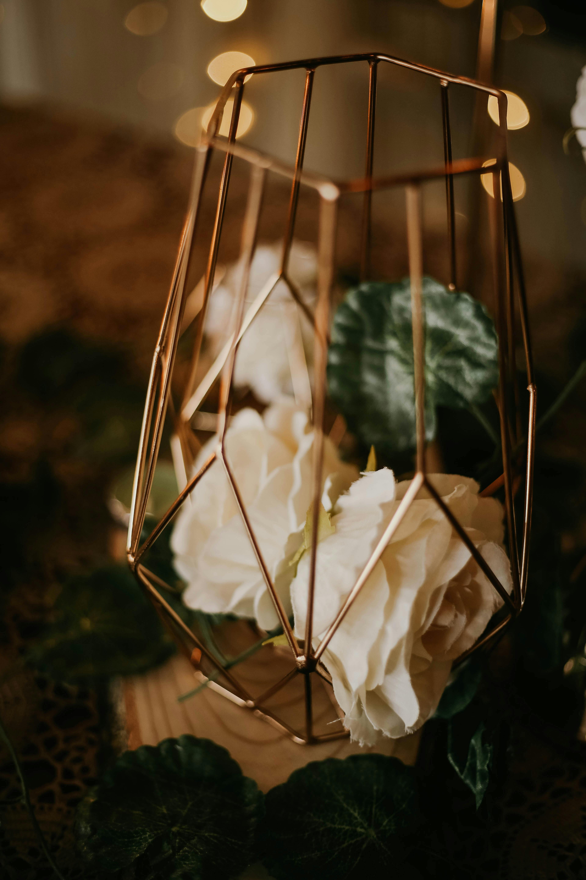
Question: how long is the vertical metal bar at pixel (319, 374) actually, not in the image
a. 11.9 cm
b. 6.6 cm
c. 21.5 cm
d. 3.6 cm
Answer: a.

